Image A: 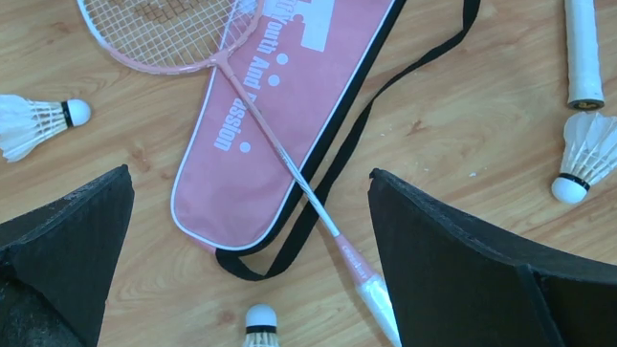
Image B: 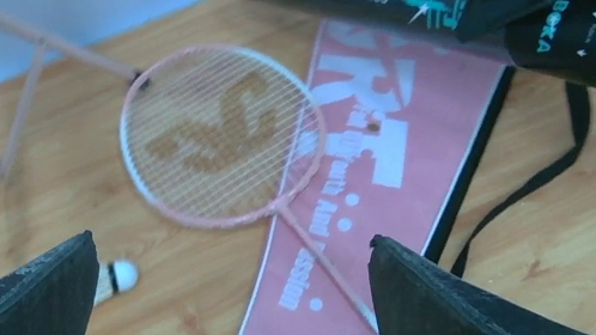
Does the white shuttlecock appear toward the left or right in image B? left
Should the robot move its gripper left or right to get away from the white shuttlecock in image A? left
